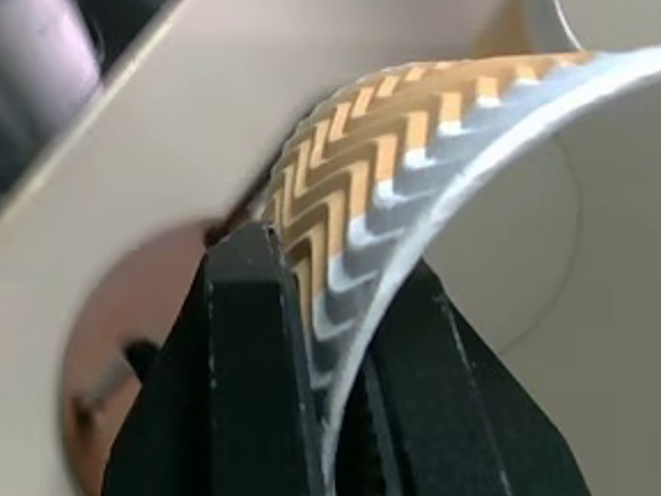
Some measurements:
What's the range from the camera to the spot at pixel (x=317, y=334)? Report lengths in m.
0.073
What's the range from the camera to the spot at pixel (x=76, y=31)? Report lengths in m.
0.476
What's the range from the camera to the spot at pixel (x=414, y=72)? Report lengths in m.
0.099
What's the range from the camera to the spot at pixel (x=276, y=10)? Report lengths in m.
0.321
What's the range from the camera to the spot at pixel (x=324, y=318)? Report lengths in m.
0.073
What's the range from the camera to the spot at pixel (x=157, y=99)? Report lengths in m.
0.298
Camera-to-spot at pixel (x=99, y=212) range? Report lengths in m.
0.283
Estimate the real-world distance between the spot at pixel (x=76, y=31) and the spot at pixel (x=157, y=99). Report lengths in m.
0.207
